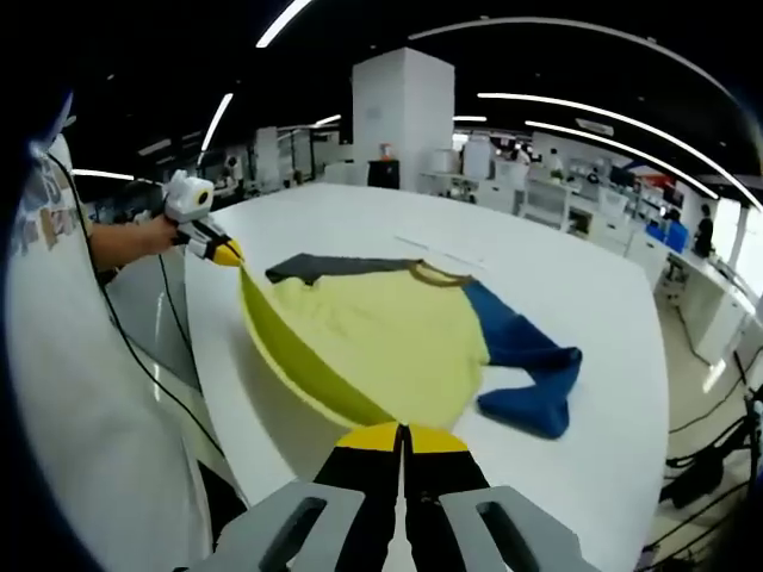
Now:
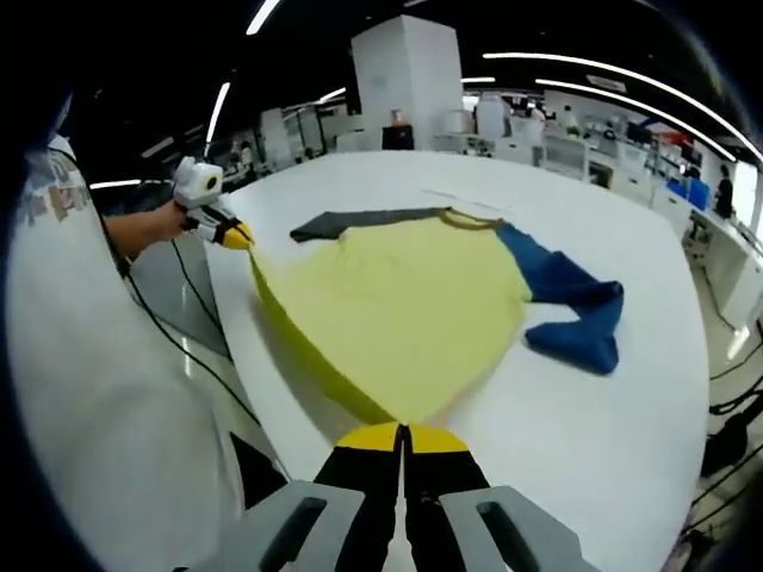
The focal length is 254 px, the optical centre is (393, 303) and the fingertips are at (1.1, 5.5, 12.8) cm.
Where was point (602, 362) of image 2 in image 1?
[551, 427]
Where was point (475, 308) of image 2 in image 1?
[433, 370]
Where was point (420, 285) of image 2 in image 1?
[383, 342]
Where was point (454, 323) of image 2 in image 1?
[412, 384]
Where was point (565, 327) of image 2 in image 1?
[519, 392]
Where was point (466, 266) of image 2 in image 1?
[430, 325]
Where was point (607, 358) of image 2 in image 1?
[557, 423]
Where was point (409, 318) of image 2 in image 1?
[370, 376]
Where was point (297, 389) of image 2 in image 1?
[268, 419]
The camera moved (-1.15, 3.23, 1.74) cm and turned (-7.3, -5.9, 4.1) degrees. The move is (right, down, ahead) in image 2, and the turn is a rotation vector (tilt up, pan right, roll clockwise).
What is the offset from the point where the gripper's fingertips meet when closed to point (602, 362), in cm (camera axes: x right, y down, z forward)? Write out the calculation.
Match in image 1: (551, 427)
Lens distortion: too large to triangulate
Depth by eye ≈ 18.5 cm
Right of the camera ≈ 20.9 cm
Down from the camera ≈ 5.9 cm
From the fingertips = (right, down, depth) − fingertips = (20.9, 5.9, 18.5) − (1.1, 5.5, 12.8) = (19.8, 0.4, 5.7) cm
Between the fingers? no
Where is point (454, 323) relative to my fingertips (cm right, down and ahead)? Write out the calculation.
Match in image 1: (412, 384)
Lens distortion: too large to triangulate
Depth by eye ≈ 26.4 cm
Right of the camera ≈ 6.6 cm
Down from the camera ≈ 2.1 cm
From the fingertips = (right, down, depth) − fingertips = (6.6, 2.1, 26.4) − (1.1, 5.5, 12.8) = (5.5, -3.4, 13.6) cm
Between the fingers? no
